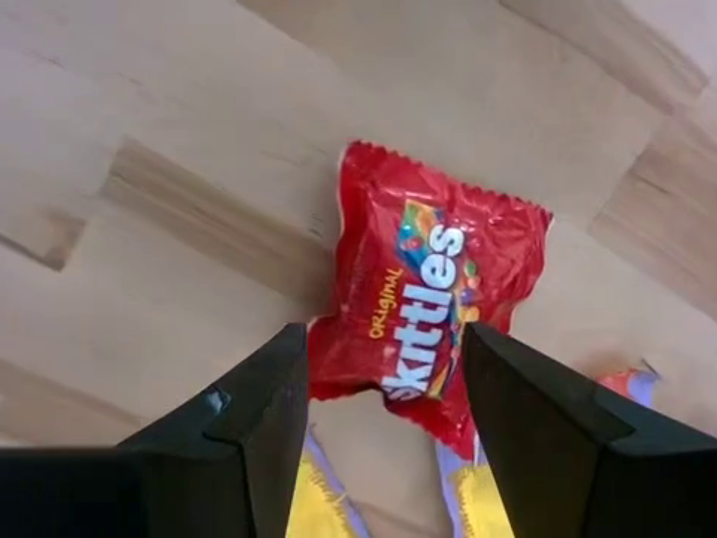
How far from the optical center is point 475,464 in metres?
0.158

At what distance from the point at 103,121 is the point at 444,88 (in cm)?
9.4

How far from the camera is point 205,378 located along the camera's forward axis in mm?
152

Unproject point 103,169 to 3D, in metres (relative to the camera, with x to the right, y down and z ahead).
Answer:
(-0.071, -0.028, 0.133)

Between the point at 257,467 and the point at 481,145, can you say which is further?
the point at 481,145

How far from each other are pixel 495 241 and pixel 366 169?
0.040 metres

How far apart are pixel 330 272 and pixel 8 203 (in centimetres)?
9.2

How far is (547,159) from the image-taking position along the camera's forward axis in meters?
0.144

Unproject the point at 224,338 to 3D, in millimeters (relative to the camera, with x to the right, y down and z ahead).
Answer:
(-41, 21, 149)

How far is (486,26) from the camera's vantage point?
0.435 feet

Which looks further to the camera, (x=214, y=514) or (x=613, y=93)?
(x=613, y=93)

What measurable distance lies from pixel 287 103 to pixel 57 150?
0.210ft

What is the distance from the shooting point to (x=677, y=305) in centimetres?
16.1

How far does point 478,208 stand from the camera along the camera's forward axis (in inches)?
5.18

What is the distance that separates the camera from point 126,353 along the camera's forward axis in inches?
5.80

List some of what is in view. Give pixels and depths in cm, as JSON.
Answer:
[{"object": "glossy red candy packet", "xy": [423, 305], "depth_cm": 13.0}]

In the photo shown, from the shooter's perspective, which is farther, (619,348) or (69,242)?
(619,348)

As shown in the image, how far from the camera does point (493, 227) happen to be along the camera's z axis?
0.436ft
